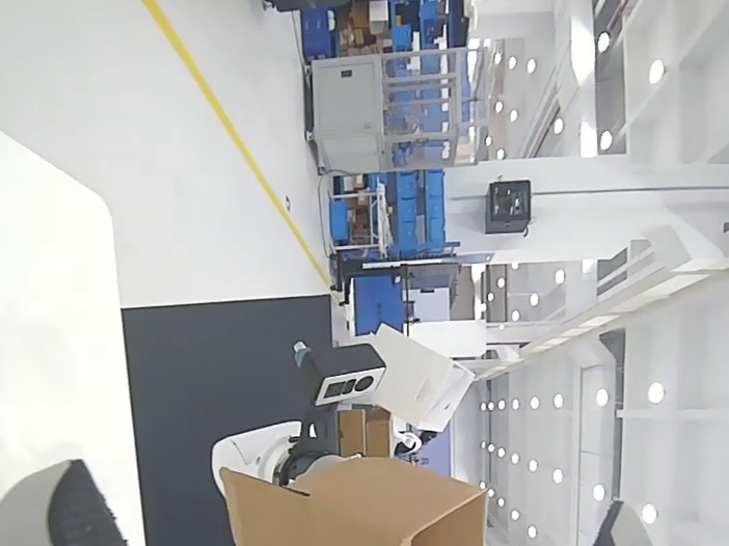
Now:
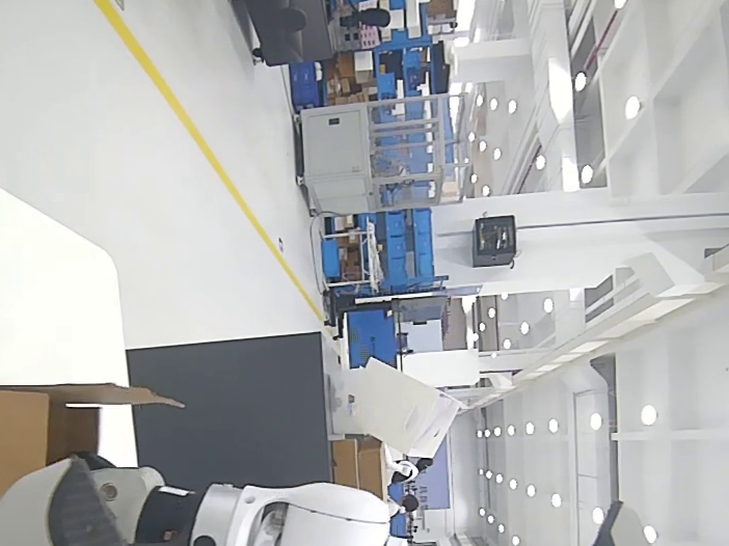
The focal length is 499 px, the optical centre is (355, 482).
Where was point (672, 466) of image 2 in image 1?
[676, 446]
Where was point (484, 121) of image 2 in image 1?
[501, 80]
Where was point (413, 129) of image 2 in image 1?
[429, 84]
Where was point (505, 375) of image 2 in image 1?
[512, 347]
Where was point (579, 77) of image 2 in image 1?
[603, 37]
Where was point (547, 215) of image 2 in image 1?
[564, 181]
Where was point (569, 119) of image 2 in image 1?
[590, 81]
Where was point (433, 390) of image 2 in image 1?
[447, 361]
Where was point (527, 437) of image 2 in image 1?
[531, 411]
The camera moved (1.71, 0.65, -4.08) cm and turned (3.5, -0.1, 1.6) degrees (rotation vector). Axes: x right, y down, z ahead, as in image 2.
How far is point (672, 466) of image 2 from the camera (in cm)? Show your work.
Match in image 1: (676, 446)
Lens distortion: small
Corrected for the turn = (676, 446) rotated by (-3.5, 0.1, -1.6) degrees = (676, 468)
Parallax in x = 676 - 672 = 4 px, too small to triangulate
Depth ≈ 511.8 cm
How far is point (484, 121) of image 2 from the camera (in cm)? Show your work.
Match in image 1: (501, 80)
Lens distortion: too large to triangulate
Depth ≈ 615.4 cm
